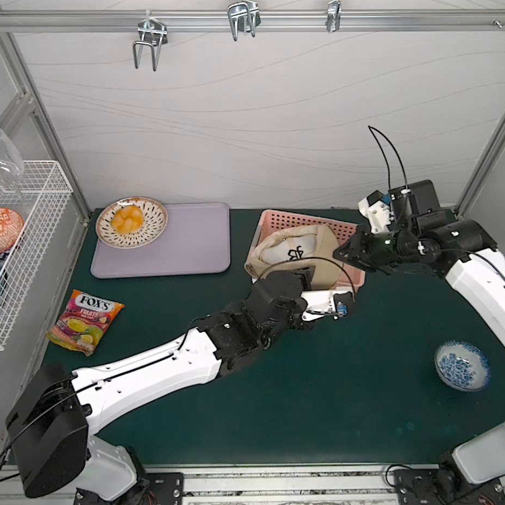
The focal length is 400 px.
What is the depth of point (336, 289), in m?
0.659
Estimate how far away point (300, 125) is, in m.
1.033
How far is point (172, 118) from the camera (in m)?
1.034
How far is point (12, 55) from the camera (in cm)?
86.5
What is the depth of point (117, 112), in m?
1.007
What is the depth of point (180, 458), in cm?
79.8
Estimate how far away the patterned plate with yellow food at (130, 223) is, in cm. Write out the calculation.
Actual size ≈ 20.3 cm
Edge pixels: (95, 223), (166, 223)
Apparent size = 166 - 95 = 71 px
Depth = focal length · actual size / apparent size = 400 · 20.3 / 71 = 114.4 cm
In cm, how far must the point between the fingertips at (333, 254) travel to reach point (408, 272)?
15.7
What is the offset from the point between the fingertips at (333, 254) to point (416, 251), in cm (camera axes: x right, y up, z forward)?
8.1, 1.0, -20.9
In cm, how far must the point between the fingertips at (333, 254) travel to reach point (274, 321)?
25.3
